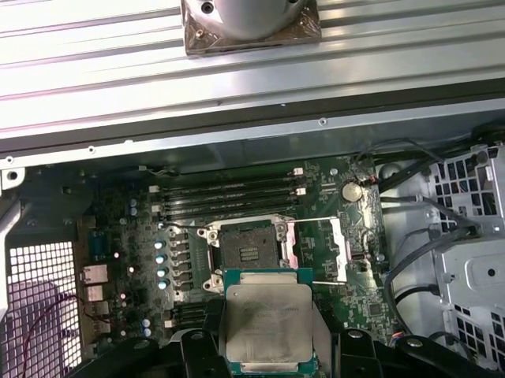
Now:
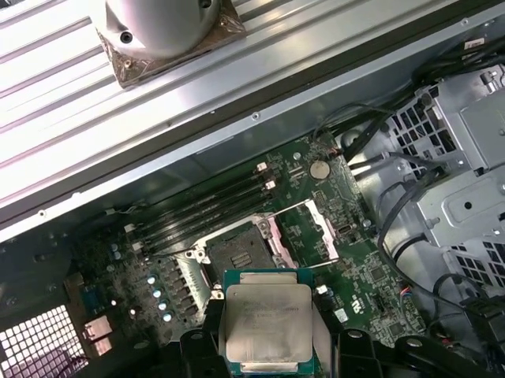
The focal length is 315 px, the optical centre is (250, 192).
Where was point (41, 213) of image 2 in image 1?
[90, 149]
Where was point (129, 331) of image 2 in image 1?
[121, 287]
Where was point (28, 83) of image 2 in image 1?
[99, 23]
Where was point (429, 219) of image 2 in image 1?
[449, 273]
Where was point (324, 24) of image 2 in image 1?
[399, 53]
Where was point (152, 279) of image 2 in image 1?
[159, 245]
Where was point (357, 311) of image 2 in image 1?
hidden
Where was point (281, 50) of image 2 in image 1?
[348, 66]
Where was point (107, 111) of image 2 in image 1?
[165, 72]
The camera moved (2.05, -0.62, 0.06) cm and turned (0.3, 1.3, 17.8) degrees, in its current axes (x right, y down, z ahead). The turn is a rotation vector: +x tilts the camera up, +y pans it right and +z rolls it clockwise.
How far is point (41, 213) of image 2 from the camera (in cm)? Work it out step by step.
Match in image 1: (90, 149)
Lens distortion: small
Corrected for the turn = (90, 149) rotated by (-0.3, -1.3, -17.8) degrees = (76, 203)
Parallax in x = 76 - 41 = 35 px
Pixels from centre = 76 - 250 = -174 px
Depth = (focal length * move right - pixels from centre * move ahead) / parallax = (315 * 2.05 - (-174) * 0.06) / 35 = (645.75 - (-10.44)) / 35 = 656.19 / 35 = 18.7 cm
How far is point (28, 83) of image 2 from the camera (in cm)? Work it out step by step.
Match in image 1: (99, 23)
Lens distortion: small
Corrected for the turn = (99, 23) rotated by (-0.3, -1.3, -17.8) degrees = (46, 79)
Parallax in x = 46 - 28 = 18 px
Pixels from centre = 46 - 250 = -204 px
Depth = (focal length * move right - pixels from centre * move ahead) / parallax = (315 * 2.05 - (-204) * 0.06) / 18 = (645.75 - (-12.24)) / 18 = 657.99 / 18 = 36.6 cm
